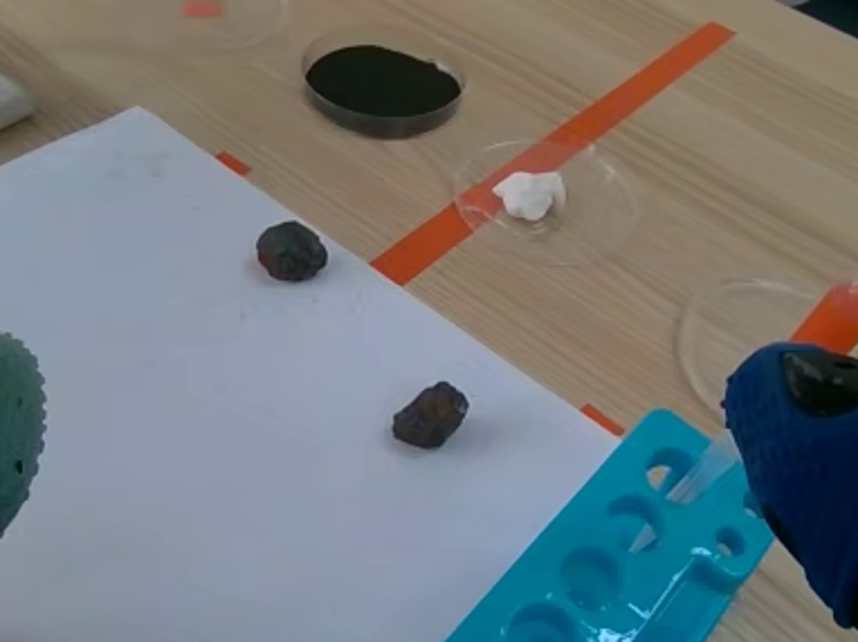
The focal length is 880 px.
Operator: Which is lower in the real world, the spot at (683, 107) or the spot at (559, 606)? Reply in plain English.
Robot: The spot at (683, 107) is lower.
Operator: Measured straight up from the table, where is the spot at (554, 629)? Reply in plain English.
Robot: Its height is 6.6 cm.
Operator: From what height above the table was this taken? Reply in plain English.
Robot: The camera is at 29.1 cm.
